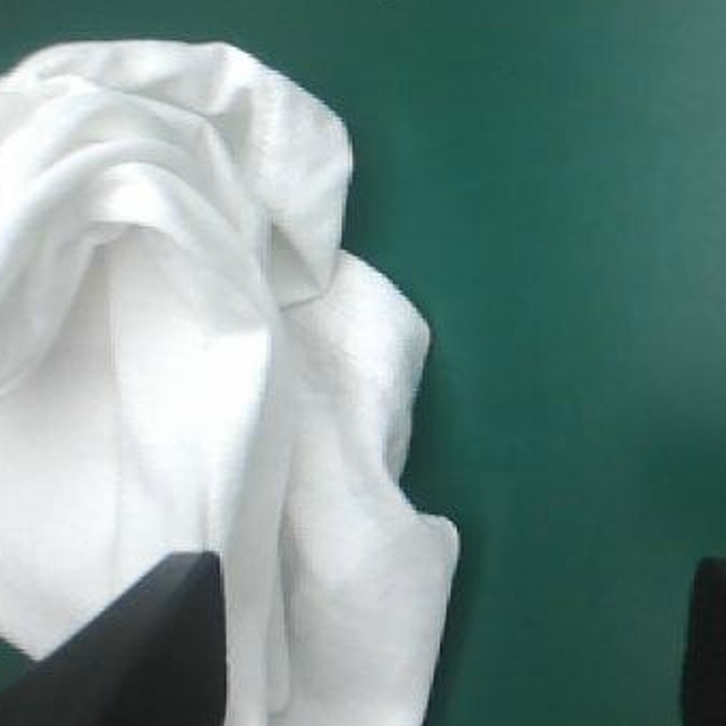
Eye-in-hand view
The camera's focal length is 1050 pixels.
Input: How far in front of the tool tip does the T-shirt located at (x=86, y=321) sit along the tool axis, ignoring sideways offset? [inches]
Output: 3.2 in
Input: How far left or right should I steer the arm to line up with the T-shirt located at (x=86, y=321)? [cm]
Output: left 6.8 cm
